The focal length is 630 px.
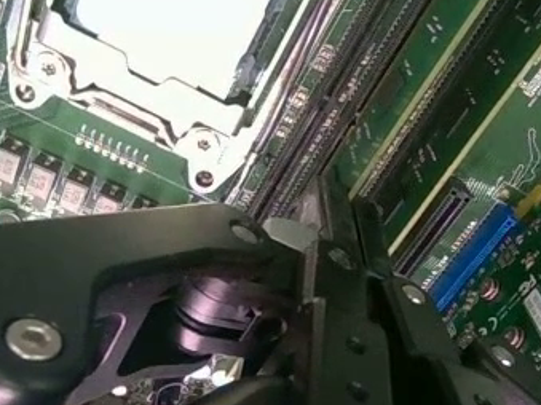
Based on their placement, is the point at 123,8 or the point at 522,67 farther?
the point at 123,8

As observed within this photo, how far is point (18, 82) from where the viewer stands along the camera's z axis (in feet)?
0.60

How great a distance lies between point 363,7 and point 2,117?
0.11 metres

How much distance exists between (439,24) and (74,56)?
0.10m

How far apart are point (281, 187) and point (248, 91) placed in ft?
0.11

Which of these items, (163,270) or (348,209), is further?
(348,209)

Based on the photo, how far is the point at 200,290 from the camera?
0.372 feet

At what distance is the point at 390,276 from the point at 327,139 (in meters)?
0.06

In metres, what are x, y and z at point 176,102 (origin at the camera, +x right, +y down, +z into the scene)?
(-0.026, -0.027, 0.179)

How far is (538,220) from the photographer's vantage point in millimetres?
177

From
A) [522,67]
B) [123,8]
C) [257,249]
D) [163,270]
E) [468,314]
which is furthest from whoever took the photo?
[468,314]

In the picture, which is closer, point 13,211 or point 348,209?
point 348,209

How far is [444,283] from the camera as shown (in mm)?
204

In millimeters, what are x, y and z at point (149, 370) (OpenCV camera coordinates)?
(-22, 31, 114)

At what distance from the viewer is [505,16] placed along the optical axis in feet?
0.54

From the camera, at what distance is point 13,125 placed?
190 millimetres

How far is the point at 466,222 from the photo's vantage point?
0.651ft

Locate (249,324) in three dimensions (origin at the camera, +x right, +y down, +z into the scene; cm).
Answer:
(-0.4, 2.3, 11.8)

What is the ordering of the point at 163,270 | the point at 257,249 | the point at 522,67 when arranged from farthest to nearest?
the point at 522,67 > the point at 257,249 > the point at 163,270

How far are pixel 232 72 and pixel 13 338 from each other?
0.12 meters

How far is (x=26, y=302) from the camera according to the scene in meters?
0.08

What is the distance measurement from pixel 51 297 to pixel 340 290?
0.189ft

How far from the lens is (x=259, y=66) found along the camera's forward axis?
0.572 feet
